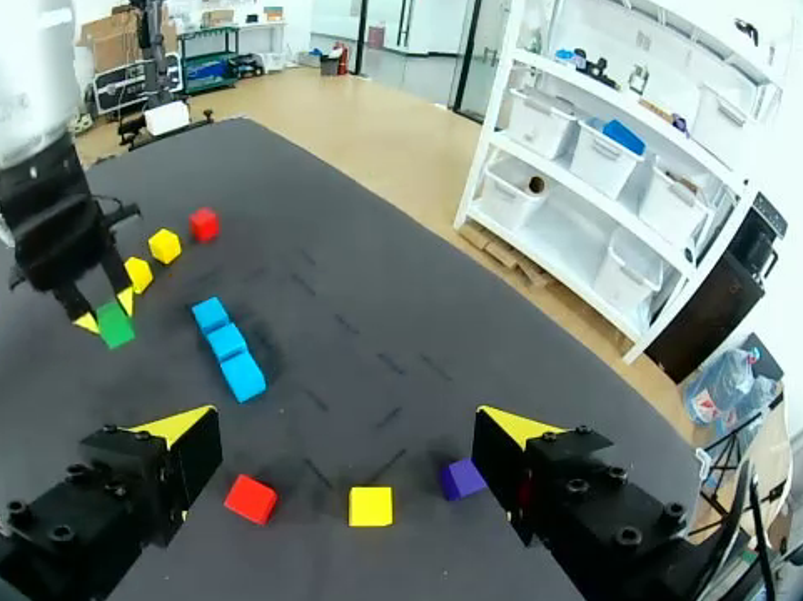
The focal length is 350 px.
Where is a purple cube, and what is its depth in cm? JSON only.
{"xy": [461, 479], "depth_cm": 24.7}
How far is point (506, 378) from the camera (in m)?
0.355
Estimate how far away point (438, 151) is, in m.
2.369
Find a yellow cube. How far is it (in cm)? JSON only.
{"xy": [369, 501], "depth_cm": 23.3}
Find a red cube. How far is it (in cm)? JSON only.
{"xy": [251, 499], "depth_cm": 22.3}
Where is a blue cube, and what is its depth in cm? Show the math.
Location: (242, 374)
Endpoints: (233, 355), (254, 396)
Apparent size = sqrt((254 - 233)^2 + (396 - 355)^2) = 46 px
Physical size ≈ 4.1 cm
Depth = focal length * physical size / apparent size = 350 * 4.1 / 46 = 31.2 cm
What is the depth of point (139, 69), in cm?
220.5
